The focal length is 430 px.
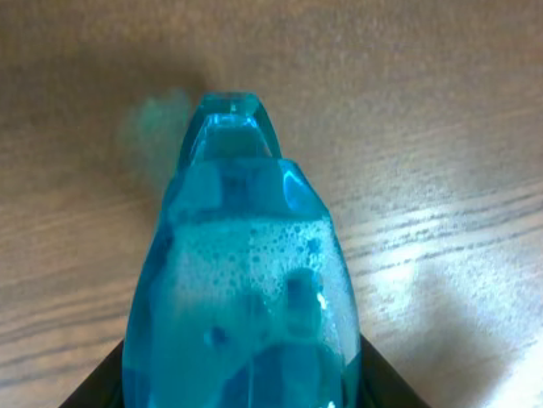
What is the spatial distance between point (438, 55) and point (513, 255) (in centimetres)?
12.1

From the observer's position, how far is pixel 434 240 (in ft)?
0.760

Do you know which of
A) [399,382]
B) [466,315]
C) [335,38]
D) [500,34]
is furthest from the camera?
[466,315]

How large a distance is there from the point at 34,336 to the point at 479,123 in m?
0.239

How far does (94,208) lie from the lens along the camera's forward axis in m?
0.182

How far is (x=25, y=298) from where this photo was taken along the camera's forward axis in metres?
0.182

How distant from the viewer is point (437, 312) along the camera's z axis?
0.242m

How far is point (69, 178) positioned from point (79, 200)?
1.1 cm

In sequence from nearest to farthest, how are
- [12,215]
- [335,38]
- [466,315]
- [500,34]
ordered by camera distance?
[12,215]
[335,38]
[500,34]
[466,315]

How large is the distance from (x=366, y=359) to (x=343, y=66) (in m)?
0.156

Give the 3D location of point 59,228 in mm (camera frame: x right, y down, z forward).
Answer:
(-92, 11, 180)

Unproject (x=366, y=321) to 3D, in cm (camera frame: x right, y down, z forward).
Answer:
(5.0, 6.2, 23.0)

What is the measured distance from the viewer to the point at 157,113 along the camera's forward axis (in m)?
0.182

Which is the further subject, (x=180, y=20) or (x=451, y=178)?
(x=451, y=178)

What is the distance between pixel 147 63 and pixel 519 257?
22.5 cm

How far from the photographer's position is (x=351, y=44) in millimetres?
199

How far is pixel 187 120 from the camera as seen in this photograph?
0.186 metres

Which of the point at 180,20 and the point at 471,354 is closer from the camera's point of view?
the point at 180,20

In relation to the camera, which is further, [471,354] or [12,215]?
[471,354]

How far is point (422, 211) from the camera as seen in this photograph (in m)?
0.226

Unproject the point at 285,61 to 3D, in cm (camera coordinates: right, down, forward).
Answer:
(0.6, -6.5, 19.3)

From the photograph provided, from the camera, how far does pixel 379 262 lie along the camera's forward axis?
225 millimetres

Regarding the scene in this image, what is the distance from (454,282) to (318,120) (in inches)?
4.72
